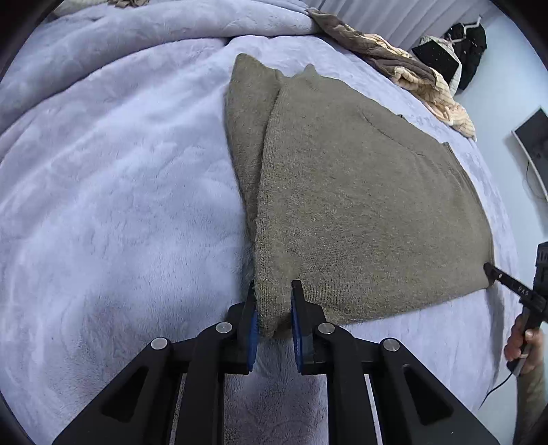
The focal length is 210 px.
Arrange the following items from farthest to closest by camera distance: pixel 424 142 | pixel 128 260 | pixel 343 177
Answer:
pixel 424 142 → pixel 343 177 → pixel 128 260

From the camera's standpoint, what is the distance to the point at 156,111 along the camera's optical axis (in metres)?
0.133

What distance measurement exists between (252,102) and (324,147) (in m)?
0.072

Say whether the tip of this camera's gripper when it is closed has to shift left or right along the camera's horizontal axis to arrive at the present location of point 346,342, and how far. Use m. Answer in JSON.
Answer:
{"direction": "right", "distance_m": 0.026}

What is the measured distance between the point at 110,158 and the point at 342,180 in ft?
0.555

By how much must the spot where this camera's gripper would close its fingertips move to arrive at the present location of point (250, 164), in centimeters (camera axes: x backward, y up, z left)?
(-0.3, 8.0, 1.6)

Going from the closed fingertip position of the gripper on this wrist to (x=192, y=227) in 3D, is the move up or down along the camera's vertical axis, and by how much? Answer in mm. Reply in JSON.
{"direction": "up", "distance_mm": 38}

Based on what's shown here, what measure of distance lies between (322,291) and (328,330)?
44mm

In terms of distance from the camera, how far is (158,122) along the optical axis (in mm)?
128

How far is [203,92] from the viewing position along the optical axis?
0.524 ft

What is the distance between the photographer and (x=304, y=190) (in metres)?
0.135

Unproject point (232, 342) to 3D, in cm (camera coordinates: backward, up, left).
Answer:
(-7.1, -4.1, 1.6)

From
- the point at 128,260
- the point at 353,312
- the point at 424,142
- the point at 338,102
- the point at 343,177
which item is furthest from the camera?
the point at 424,142

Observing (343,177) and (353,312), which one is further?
(343,177)

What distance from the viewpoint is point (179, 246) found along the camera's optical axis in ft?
0.350

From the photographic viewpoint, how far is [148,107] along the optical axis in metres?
0.133

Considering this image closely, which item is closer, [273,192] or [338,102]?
[273,192]

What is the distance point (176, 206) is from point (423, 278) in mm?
195

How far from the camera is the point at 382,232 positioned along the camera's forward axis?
0.144 meters

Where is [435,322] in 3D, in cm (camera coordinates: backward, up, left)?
(-14.5, -8.4, -15.1)

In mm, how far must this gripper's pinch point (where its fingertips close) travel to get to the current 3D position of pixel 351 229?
64

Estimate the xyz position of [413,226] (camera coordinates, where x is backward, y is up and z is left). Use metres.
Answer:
(-0.159, 0.006, -0.122)

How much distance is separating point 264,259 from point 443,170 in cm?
32.1

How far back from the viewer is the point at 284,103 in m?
0.163

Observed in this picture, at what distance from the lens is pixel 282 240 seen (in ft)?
0.389

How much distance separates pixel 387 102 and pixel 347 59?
0.196 metres

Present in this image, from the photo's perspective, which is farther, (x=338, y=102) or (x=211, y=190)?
(x=338, y=102)
